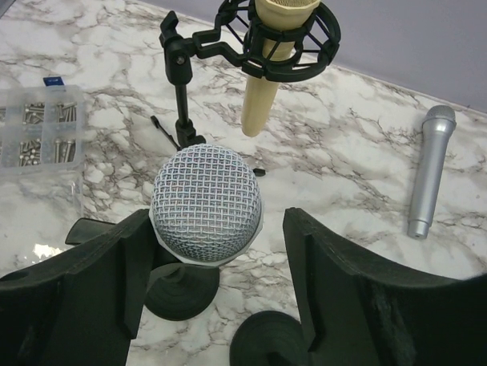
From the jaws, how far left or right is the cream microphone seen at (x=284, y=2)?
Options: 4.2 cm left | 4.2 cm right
4.2 cm right
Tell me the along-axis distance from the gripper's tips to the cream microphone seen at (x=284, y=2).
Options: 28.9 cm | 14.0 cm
14.0 cm
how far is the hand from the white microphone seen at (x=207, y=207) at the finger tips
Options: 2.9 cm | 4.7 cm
2.9 cm
